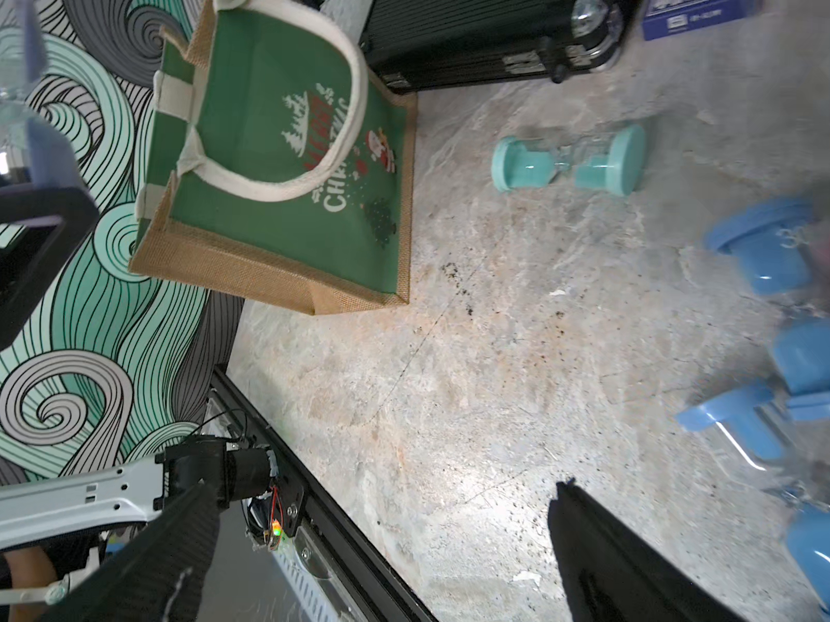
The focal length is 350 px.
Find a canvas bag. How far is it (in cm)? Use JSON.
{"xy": [276, 195], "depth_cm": 25.4}
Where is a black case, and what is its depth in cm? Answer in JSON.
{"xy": [432, 44], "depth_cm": 35.0}
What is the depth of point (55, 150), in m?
0.172
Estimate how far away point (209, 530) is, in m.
0.097
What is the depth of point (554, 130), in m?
0.311
